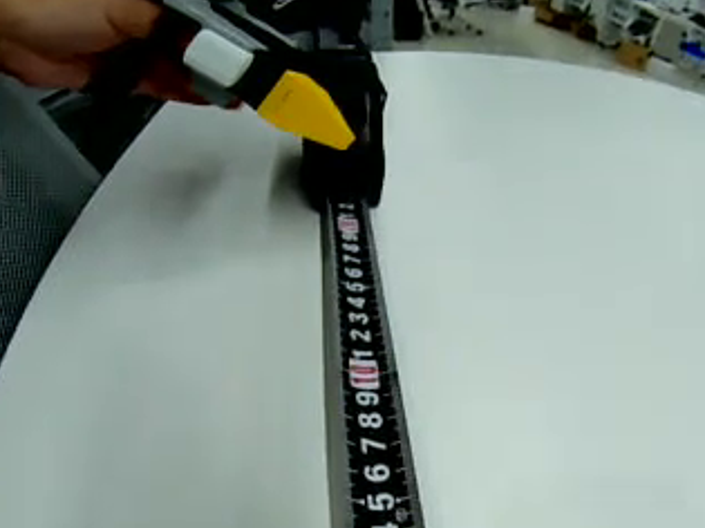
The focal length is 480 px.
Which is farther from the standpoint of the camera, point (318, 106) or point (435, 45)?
point (435, 45)

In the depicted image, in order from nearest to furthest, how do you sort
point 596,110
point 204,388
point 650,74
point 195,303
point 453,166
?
point 204,388, point 195,303, point 453,166, point 596,110, point 650,74

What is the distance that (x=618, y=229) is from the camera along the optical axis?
254 mm

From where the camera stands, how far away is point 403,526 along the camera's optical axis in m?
0.123

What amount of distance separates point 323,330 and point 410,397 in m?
0.049

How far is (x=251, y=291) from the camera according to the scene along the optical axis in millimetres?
221

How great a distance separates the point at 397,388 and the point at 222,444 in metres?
0.068

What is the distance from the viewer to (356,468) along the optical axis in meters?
0.140

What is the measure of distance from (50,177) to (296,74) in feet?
0.775

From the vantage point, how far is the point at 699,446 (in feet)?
0.469

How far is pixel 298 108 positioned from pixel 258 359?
130 mm

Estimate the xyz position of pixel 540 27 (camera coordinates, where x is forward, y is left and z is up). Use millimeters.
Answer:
(4056, -1705, 2474)

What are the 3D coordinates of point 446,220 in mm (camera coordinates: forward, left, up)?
(257, -50, 25)

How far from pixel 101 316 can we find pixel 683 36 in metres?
4.794

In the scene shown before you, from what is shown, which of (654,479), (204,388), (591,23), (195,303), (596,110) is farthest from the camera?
(591,23)

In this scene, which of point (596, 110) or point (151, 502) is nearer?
point (151, 502)

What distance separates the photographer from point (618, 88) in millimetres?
496

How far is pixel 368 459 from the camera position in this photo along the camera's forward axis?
14.2 centimetres

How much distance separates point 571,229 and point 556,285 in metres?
0.055

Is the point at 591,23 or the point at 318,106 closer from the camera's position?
the point at 318,106

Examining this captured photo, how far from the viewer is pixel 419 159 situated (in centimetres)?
31.4

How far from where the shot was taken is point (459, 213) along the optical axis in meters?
0.262

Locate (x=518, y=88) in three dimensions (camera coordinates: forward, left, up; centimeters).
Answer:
(44.9, -16.0, 19.1)
